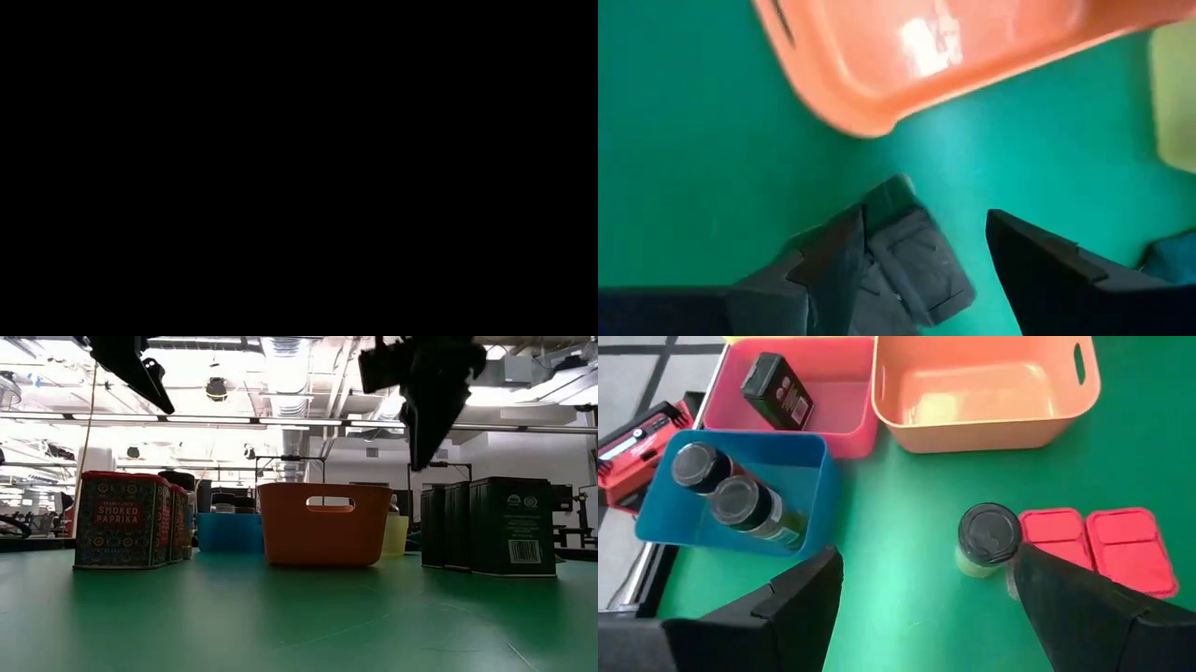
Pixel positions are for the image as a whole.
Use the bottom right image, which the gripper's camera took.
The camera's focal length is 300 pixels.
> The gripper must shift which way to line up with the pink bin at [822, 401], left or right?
Left.
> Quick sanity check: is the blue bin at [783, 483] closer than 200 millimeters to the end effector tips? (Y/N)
N.
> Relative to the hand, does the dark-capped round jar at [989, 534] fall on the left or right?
Right.
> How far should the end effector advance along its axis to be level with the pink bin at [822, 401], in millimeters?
332 millimeters.
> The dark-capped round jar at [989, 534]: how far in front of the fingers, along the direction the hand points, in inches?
3.9 inches.
